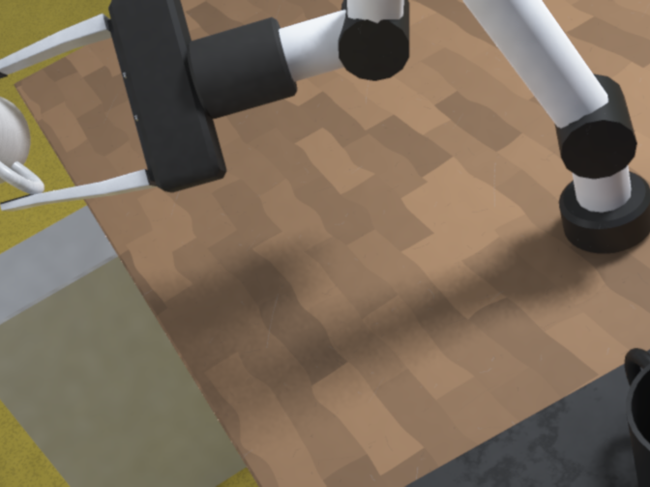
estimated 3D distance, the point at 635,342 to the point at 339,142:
39.5 cm
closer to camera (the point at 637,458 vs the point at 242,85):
The point at 637,458
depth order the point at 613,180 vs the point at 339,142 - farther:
The point at 339,142
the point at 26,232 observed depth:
280.4 cm
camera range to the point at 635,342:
73.2 cm
